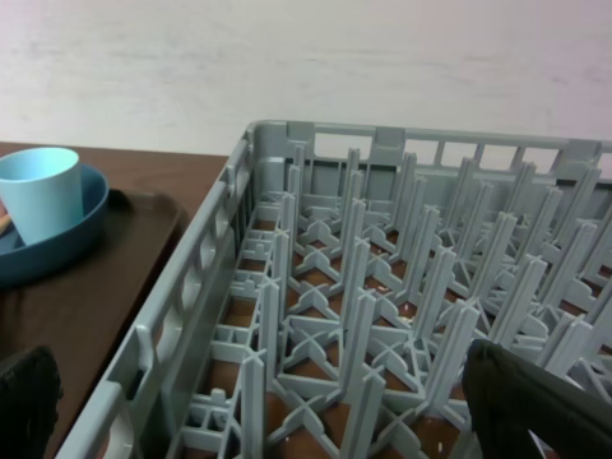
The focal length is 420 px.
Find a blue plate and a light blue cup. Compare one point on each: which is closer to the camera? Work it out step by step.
Blue plate: pixel (9, 263), depth ≈ 33.4 cm
Light blue cup: pixel (43, 212), depth ≈ 36.9 cm
Comparison: 33.4 < 36.9
Answer: blue plate
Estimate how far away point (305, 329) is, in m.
0.307
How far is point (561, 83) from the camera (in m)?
0.508
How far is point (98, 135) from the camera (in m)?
0.642
